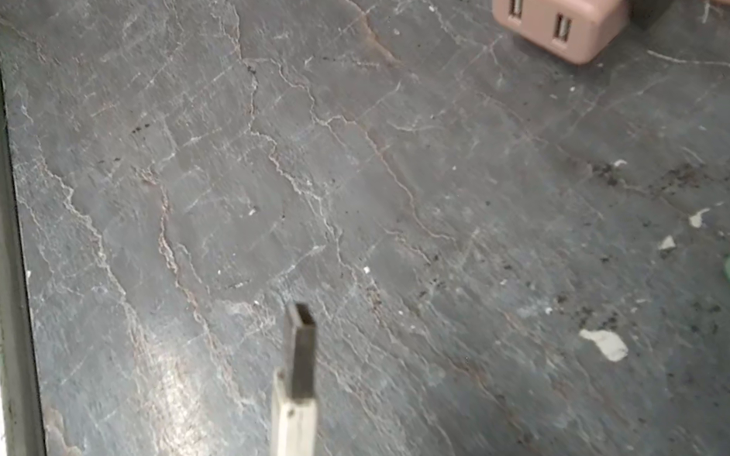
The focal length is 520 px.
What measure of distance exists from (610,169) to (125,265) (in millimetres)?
187

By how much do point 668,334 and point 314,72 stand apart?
158 mm

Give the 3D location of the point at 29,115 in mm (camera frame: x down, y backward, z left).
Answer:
(-53, -240, 170)

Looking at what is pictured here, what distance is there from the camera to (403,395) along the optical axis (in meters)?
0.17

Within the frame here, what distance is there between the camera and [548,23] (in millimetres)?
184

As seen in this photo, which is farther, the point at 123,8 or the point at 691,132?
the point at 123,8

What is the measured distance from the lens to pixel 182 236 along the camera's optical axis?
205 mm

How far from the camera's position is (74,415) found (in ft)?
0.60

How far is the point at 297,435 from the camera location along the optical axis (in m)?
0.08

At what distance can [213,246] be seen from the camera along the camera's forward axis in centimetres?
20.2

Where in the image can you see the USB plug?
[297,383]

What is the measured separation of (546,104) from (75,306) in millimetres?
200

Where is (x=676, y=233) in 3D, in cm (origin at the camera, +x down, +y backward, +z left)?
(0.1, -18.6, -9.9)

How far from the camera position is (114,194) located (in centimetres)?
21.6

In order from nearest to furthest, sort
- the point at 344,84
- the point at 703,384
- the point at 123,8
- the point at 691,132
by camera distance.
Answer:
the point at 703,384, the point at 691,132, the point at 344,84, the point at 123,8

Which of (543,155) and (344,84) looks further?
(344,84)

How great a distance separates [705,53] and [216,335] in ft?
0.67

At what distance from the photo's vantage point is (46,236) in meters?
0.21
